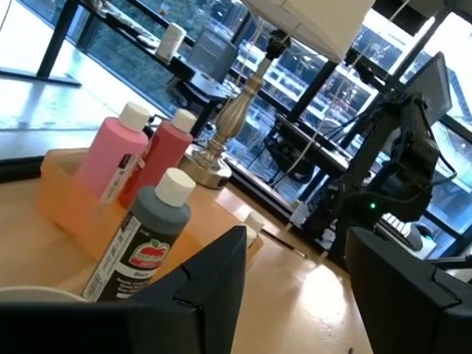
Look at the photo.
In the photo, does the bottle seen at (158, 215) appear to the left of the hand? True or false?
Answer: True.
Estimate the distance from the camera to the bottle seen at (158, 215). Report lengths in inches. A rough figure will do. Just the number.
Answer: 10
